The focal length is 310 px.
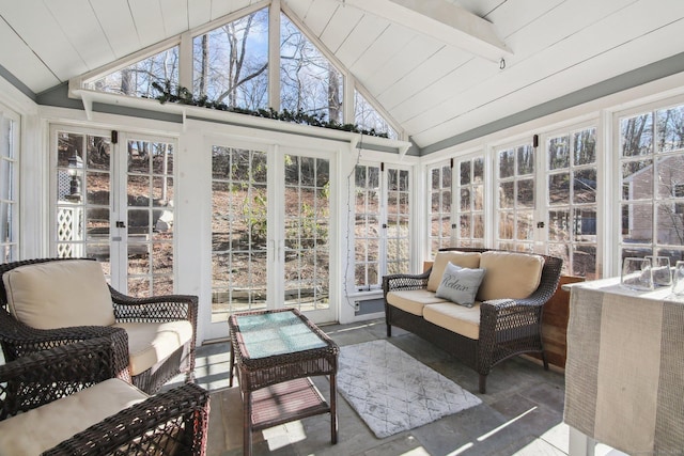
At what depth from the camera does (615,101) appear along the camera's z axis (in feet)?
7.67

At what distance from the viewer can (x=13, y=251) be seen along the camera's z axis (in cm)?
231

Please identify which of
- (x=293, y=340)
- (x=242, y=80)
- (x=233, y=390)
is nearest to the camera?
(x=293, y=340)

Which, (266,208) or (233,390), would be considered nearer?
(233,390)

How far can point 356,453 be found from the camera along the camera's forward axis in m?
1.59

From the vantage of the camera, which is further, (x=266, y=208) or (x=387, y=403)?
(x=266, y=208)

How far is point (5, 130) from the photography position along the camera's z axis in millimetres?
2244

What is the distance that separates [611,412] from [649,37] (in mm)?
2406

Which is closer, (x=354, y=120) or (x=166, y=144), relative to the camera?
(x=166, y=144)

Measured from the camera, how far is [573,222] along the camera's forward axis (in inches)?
106

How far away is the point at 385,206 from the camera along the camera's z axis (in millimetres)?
4121

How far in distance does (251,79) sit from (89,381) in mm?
3047

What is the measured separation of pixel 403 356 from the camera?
9.02 feet

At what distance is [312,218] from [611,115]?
2903mm

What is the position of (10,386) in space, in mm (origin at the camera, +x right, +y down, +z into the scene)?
(-1320, 629, 1217)

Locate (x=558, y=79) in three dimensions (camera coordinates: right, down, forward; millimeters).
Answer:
(1831, -1257, 2588)

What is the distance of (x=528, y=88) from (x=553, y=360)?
7.89 feet

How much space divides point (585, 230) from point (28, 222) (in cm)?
456

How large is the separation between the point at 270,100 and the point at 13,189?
2.31m

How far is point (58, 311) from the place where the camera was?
1756mm

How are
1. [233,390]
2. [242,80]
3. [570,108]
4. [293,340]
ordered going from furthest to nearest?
1. [242,80]
2. [570,108]
3. [233,390]
4. [293,340]

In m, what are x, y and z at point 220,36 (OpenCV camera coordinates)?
(-1.28, -2.01, 3.22)

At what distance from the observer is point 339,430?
5.85 feet
